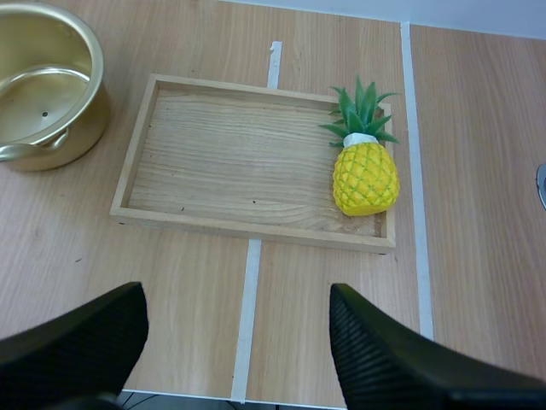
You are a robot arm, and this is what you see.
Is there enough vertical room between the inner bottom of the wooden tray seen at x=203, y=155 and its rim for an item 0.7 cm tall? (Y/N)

Y.

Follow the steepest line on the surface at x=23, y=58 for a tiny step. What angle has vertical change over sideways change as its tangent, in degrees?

72°.

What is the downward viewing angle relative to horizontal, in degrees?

70°.

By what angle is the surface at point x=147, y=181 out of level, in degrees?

1°.

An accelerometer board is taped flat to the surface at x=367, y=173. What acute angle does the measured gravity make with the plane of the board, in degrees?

76°.

